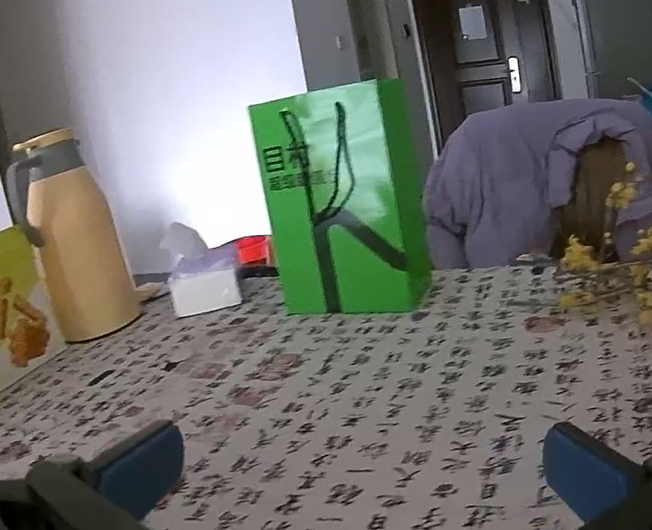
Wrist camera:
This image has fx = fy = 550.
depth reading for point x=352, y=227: 66.3 cm
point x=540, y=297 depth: 62.5 cm
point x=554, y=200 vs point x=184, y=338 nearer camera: Point x=184, y=338
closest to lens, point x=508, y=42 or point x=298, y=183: Point x=298, y=183
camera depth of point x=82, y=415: 56.5 cm
